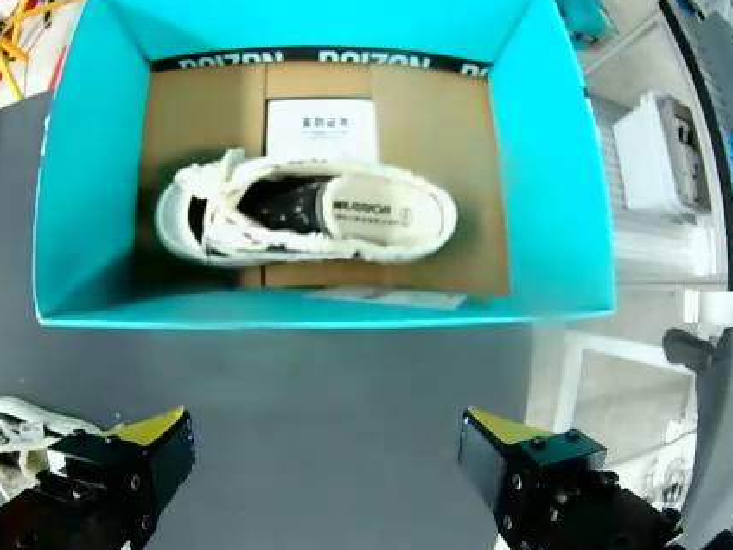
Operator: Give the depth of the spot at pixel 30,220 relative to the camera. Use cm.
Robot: 30.6 centimetres
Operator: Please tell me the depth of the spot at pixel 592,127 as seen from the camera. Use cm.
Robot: 21.9 centimetres
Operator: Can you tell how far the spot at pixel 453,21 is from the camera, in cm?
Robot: 28.2 centimetres
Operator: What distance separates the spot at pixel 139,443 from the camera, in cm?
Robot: 6.9 centimetres
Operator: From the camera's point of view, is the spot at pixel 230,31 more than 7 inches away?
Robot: yes
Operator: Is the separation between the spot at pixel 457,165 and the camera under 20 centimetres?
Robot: no
